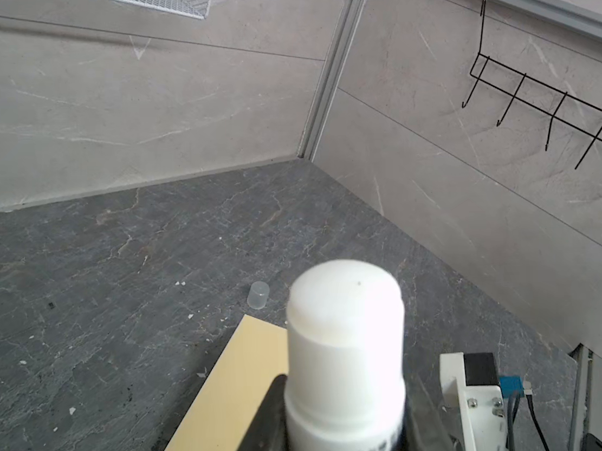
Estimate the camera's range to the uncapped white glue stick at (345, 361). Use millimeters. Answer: 64 mm
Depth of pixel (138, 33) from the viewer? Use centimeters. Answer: 53.6 cm
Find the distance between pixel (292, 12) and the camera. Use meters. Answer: 0.696 m
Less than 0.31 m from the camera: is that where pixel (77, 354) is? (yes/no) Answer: no
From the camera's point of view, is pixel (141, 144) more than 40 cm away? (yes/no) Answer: yes
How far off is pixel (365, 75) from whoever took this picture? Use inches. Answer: 32.4 in
